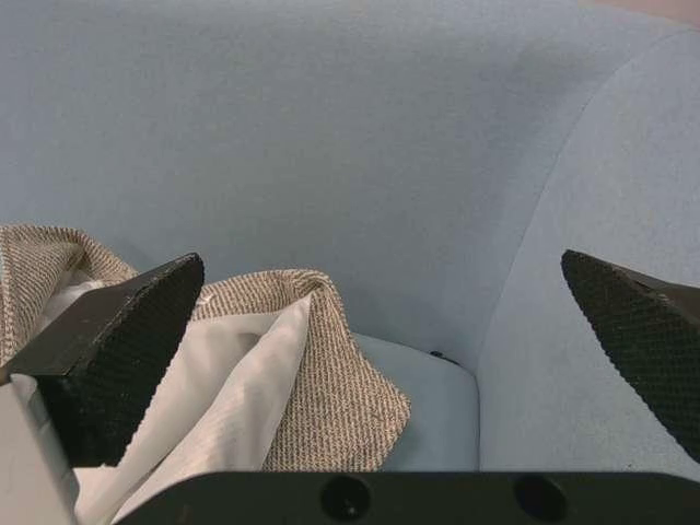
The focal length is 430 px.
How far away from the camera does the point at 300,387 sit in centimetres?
33.2

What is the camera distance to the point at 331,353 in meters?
0.348

